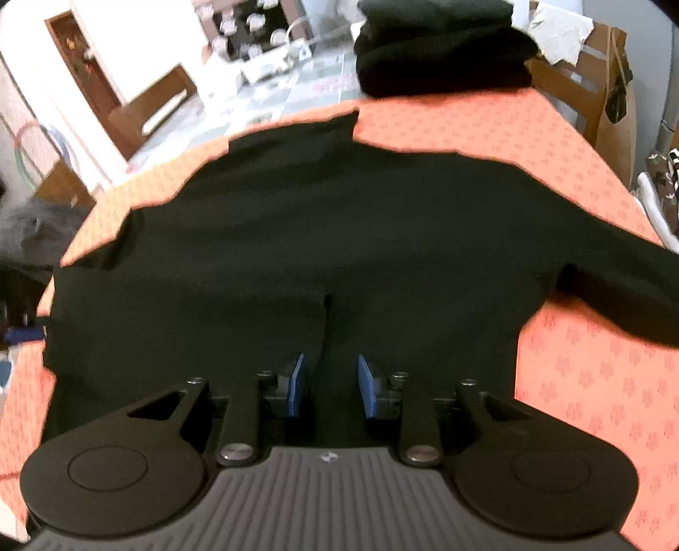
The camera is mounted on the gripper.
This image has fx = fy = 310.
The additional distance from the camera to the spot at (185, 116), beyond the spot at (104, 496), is 63.4cm.
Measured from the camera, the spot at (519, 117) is 30.4cm away.
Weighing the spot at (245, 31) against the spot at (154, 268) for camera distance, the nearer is the spot at (154, 268).
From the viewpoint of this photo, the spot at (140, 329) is 19.7cm away.
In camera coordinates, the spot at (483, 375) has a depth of 14.7cm.
